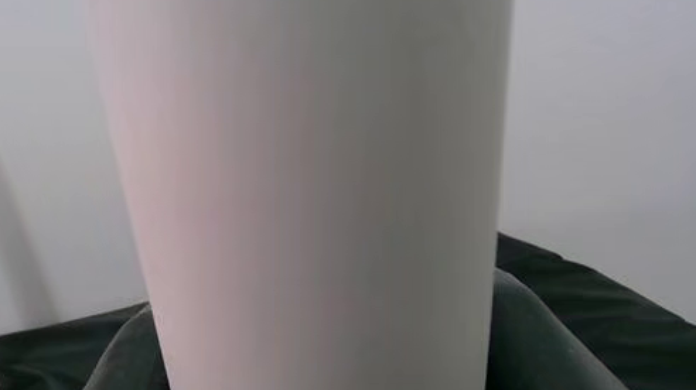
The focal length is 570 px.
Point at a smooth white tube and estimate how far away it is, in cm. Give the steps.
Location: (283, 243)
Edge pixels: (140, 250), (493, 250)
Size in pixels = 493 - 140 = 353 px
Physical size ≈ 3.5 cm
Distance = focal length × physical size / size in pixels = 570 × 3.5 / 353 = 5.7 cm
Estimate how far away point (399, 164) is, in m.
0.052
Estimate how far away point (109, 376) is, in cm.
6.7
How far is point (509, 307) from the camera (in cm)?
7.0
